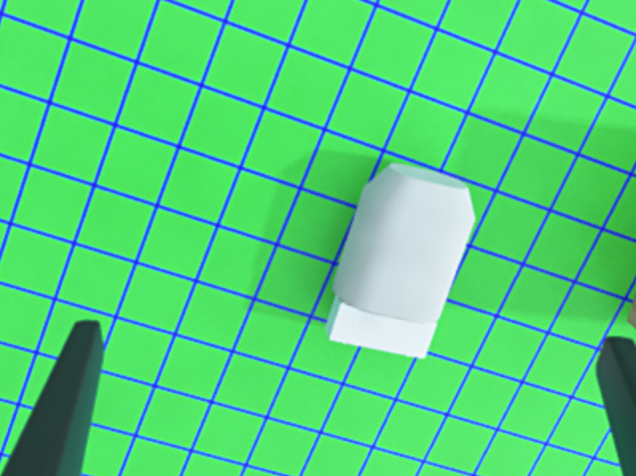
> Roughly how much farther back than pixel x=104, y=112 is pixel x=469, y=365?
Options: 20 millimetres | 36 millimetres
36 millimetres
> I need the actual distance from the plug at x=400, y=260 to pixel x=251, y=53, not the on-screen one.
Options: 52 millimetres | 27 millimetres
52 millimetres
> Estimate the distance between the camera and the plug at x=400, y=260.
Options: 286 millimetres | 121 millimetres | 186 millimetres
186 millimetres
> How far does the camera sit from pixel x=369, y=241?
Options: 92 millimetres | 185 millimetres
185 millimetres
